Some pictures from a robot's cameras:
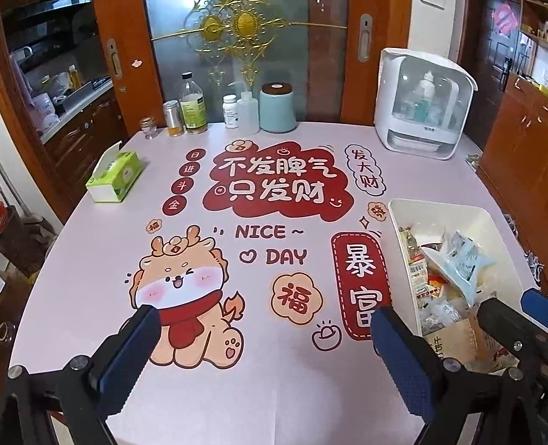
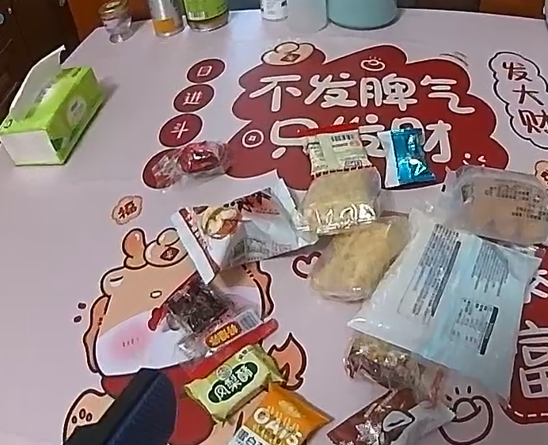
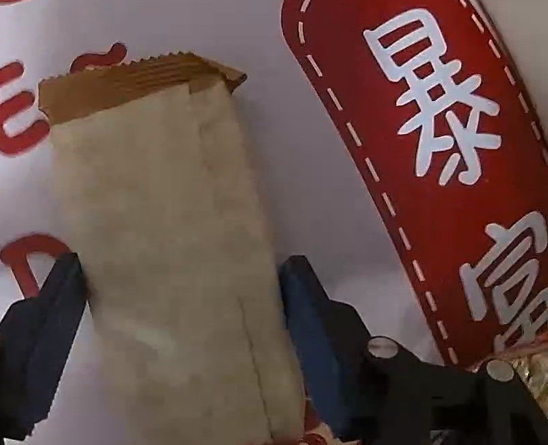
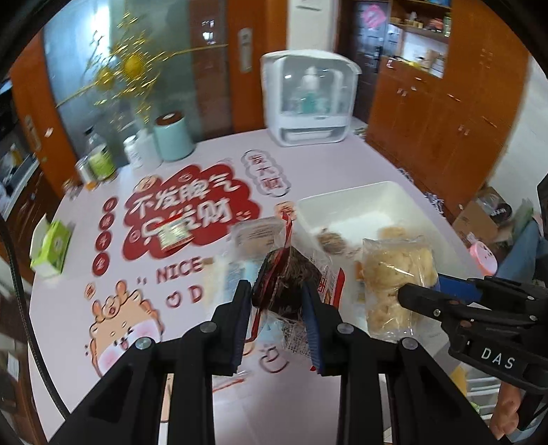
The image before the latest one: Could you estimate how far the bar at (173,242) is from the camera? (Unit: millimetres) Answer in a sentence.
I'd estimate 112 mm.
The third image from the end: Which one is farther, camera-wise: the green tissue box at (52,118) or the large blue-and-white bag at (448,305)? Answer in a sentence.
The green tissue box lies farther out.
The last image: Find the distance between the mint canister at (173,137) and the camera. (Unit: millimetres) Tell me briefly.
545 mm.
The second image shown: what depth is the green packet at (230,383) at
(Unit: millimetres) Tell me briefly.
360 mm, roughly.
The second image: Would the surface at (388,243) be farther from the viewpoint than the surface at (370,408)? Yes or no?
Yes.
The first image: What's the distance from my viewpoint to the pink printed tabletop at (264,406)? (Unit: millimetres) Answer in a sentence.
That's 284 mm.
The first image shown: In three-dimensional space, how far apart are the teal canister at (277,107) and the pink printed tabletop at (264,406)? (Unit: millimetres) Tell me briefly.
Estimated: 700 mm.
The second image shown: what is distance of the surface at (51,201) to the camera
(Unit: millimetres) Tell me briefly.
Close to 551 mm.
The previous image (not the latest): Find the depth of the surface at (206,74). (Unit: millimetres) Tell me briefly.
About 113 mm from the camera.
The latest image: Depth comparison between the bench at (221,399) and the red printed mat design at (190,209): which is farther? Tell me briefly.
The red printed mat design.
